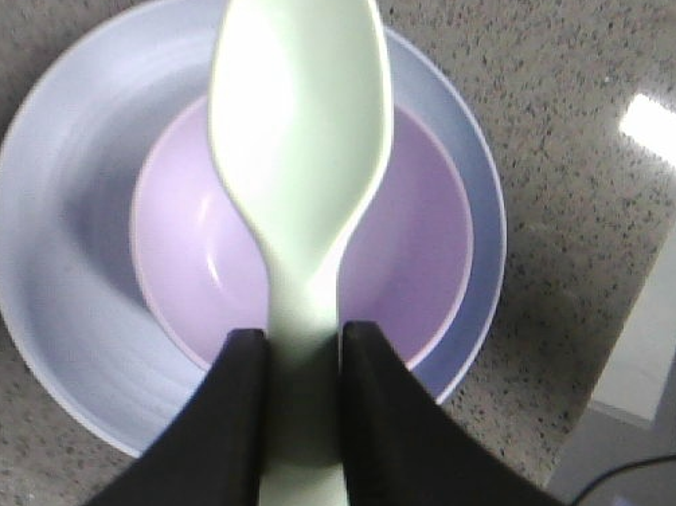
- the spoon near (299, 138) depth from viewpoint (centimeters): 12.3
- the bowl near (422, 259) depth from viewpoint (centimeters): 27.2
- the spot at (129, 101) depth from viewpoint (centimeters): 28.3
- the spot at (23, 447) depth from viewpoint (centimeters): 26.4
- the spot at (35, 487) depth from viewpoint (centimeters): 26.2
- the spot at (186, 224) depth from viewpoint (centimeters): 26.3
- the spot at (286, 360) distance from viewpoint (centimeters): 11.0
